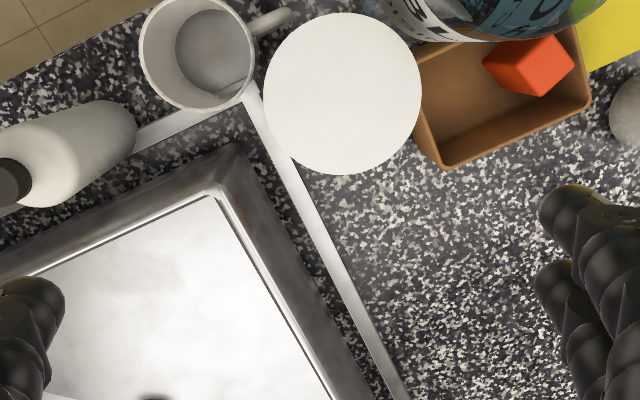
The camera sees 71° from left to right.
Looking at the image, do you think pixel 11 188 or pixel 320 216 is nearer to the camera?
pixel 11 188

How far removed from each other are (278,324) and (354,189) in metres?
0.18

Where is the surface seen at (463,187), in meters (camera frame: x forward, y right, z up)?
(0.481, 0.153, 0.013)

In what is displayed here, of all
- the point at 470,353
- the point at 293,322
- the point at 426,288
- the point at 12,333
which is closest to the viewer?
the point at 12,333

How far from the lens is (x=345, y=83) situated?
0.25 meters

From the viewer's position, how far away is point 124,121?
40.8cm

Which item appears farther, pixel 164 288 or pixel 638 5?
pixel 164 288

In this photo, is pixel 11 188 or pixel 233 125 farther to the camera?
pixel 233 125

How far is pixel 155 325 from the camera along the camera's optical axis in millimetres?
501

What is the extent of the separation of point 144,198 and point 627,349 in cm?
36.2

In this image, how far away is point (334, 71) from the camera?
0.817ft

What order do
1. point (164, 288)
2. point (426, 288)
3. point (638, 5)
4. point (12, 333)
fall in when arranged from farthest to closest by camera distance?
point (426, 288), point (164, 288), point (638, 5), point (12, 333)

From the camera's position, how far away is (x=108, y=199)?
1.511ft

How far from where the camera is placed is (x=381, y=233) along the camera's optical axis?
19.39 inches

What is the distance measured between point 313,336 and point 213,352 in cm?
18.5

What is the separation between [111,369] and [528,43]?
0.55 meters

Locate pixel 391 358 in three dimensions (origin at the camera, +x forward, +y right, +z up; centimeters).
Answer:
(54.9, 8.7, -19.3)

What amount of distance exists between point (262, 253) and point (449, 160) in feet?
0.62

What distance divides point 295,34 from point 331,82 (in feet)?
0.10

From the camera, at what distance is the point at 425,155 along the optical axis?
1.530 feet

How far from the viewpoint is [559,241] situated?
0.11 meters

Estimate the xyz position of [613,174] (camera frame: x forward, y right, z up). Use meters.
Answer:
(0.487, 0.318, 0.028)

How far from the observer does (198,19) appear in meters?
0.41
